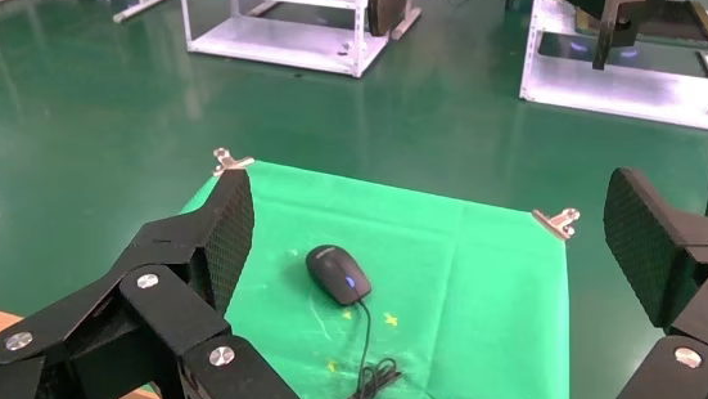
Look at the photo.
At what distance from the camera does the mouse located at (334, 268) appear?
75.3 cm.

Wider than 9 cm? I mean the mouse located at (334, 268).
No.

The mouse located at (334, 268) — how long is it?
9.4 cm.

